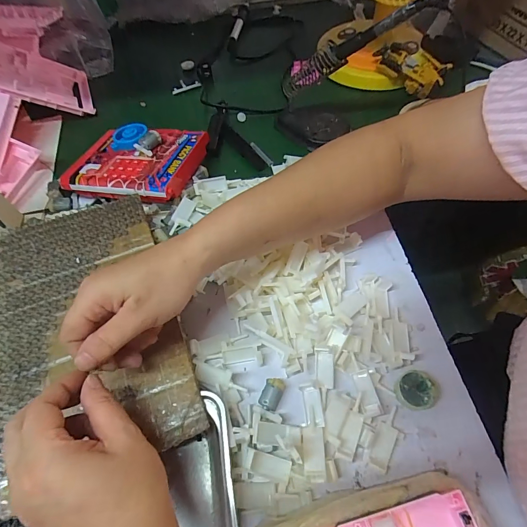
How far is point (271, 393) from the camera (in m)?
0.310
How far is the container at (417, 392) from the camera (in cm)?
31.2
